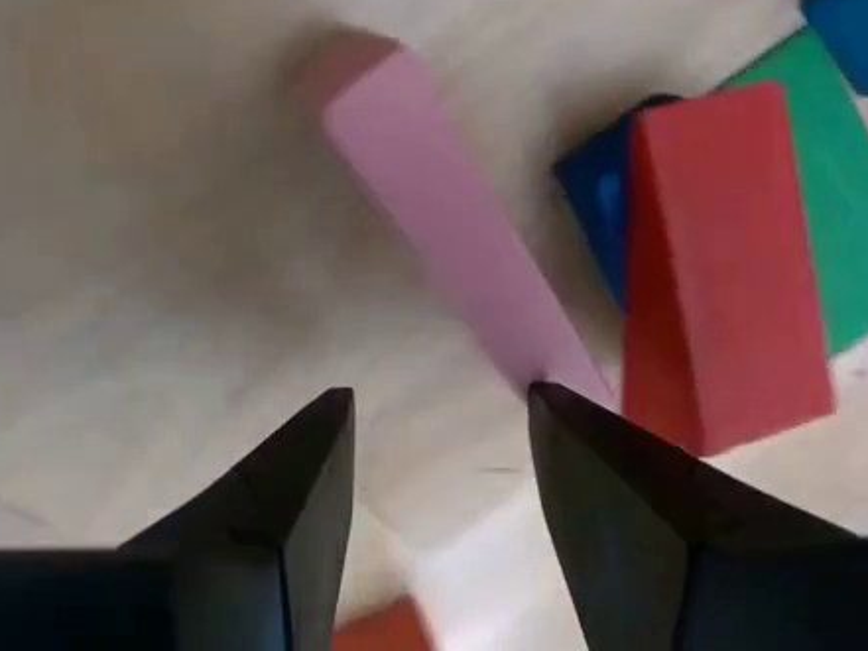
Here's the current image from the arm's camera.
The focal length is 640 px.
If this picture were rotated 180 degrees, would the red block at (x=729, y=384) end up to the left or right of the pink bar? left
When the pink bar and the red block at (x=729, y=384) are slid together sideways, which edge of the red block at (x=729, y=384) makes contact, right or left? left
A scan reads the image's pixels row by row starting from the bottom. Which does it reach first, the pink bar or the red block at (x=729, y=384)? the red block
